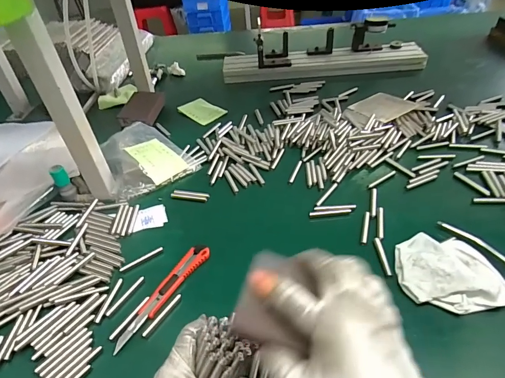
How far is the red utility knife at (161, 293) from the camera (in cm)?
41.1
